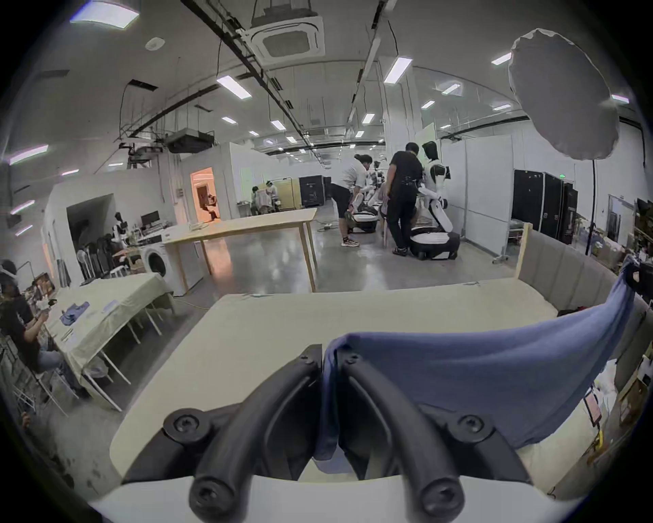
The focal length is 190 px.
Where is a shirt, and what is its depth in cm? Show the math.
Location: (352, 173)
Endpoints: (331, 173), (366, 175)
Size in pixels = √((366 − 331)² + (175 − 173)²) = 35 px
True size ≈ 52.2 cm
Distance from the camera = focal length × true size ÷ size in pixels = 190 × 52.2 ÷ 35 = 283.4 cm
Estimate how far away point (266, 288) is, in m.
2.12
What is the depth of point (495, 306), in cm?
71.6
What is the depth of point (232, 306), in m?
0.99
